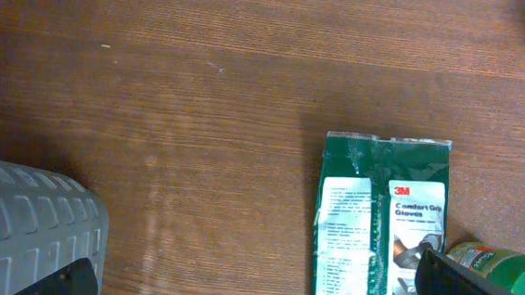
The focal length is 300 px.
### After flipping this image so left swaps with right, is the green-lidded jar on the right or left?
left

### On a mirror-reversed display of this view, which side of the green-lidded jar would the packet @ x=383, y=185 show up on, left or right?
right

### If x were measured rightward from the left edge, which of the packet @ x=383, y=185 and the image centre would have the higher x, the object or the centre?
the object

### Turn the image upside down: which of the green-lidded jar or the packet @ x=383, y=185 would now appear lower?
the packet

